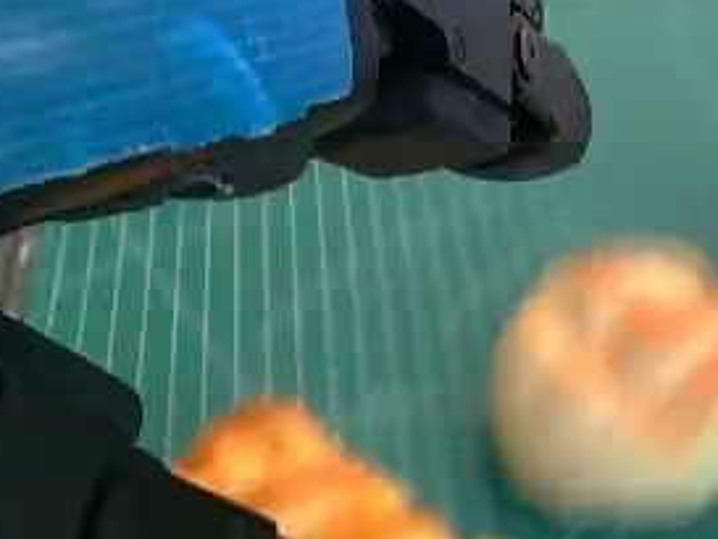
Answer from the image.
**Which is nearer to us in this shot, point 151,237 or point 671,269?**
point 671,269

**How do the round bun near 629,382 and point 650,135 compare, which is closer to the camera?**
round bun near 629,382

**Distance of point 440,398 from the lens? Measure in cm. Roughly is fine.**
31

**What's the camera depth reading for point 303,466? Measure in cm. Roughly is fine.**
23

